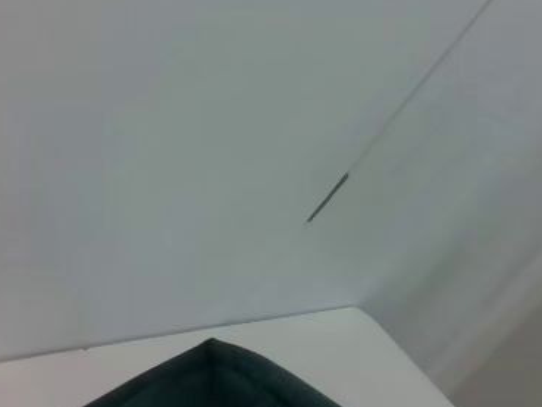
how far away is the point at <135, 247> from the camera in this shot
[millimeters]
about 474 millimeters
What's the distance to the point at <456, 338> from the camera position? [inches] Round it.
about 51 inches
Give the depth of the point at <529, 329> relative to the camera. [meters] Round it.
about 1.63 meters
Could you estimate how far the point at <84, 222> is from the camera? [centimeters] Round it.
about 42 centimeters
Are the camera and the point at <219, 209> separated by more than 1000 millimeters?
no
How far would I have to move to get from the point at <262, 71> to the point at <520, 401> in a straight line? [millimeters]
about 1365 millimeters
